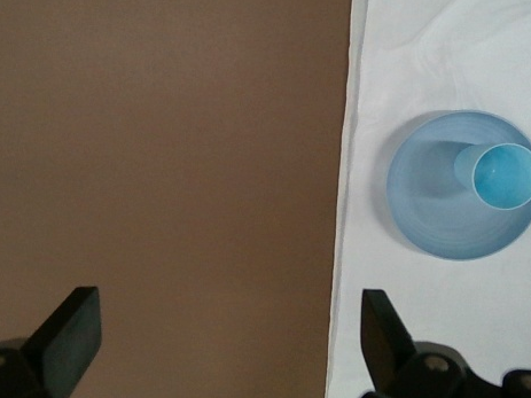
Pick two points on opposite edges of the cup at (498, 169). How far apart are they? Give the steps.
Actual size ≈ 8.0 cm
Opposite edges: (498, 143), (498, 209)
Size in the image = 209 − 143 = 66 px
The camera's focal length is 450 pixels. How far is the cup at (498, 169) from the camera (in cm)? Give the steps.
Distance = focal length × actual size / size in the image = 450 × 8.0 / 66 = 54.5 cm
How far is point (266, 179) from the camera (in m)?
0.612
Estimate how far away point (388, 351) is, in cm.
11.6
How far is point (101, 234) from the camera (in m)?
0.643
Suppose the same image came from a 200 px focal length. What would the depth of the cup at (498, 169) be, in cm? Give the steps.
Distance = focal length × actual size / size in the image = 200 × 8.0 / 66 = 24.2 cm
